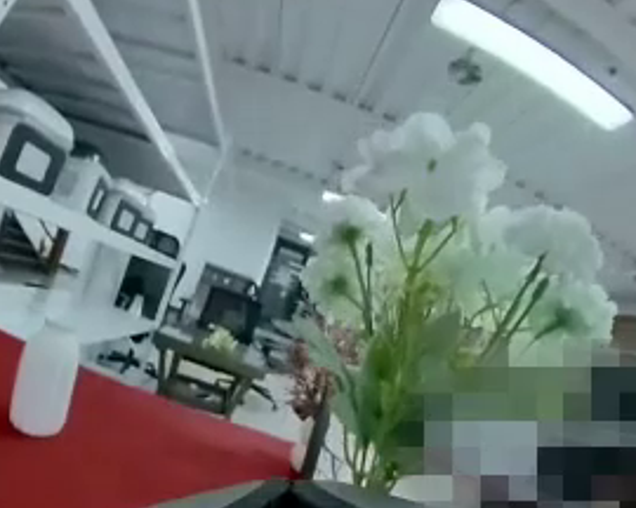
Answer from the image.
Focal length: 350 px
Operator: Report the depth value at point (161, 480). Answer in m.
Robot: 0.298 meters
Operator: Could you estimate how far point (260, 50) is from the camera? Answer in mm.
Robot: 2770 millimeters
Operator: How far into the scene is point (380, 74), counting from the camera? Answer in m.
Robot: 2.640 meters
